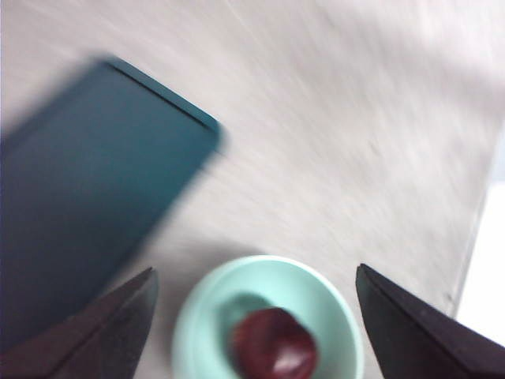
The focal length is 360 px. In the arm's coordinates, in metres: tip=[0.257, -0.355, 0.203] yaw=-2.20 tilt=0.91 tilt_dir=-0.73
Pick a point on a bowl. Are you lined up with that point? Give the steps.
Bowl: at (206, 317)
Where the gripper would land if lowered straight down: (234, 342)
Offset right in the image: about -0.020 m
Offset up in the image: about 0.022 m
Image right, in the arm's axes = (cos(yaw), sin(yaw)) = (cos(-2.20), sin(-2.20)) = (-0.589, -0.808)
Image up, in the arm's axes = (-sin(yaw), cos(yaw)) = (0.808, -0.589)
Move = offset right * image right + offset up * image up = -0.020 * (-0.589, -0.808) + 0.022 * (0.808, -0.589) = (0.030, 0.003) m
Target = tip + move = (0.257, -0.355) + (0.030, 0.003) = (0.287, -0.352) m
Distance to move = sqrt(0.030^2 + 0.003^2) = 0.030 m
Lined up (within 0.02 m)? 0.030 >= 0.02, so no
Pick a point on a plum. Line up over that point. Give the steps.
Plum: at (275, 344)
Where the gripper would land if lowered straight down: (234, 342)
Offset right in the image: about 0.027 m
Offset up in the image: about -0.004 m
Image right, in the arm's axes = (cos(yaw), sin(yaw)) = (cos(-2.20), sin(-2.20)) = (-0.589, -0.808)
Image up, in the arm's axes = (-sin(yaw), cos(yaw)) = (0.808, -0.589)
Move = offset right * image right + offset up * image up = 0.027 * (-0.589, -0.808) + (-0.004) * (0.808, -0.589) = (-0.019, -0.019) m
Target = tip + move = (0.257, -0.355) + (-0.019, -0.019) = (0.238, -0.374) m
Distance to move = sqrt((-0.019)^2 + (-0.019)^2) = 0.027 m
Lined up already (within 0.02 m)? 0.027 >= 0.02, so no
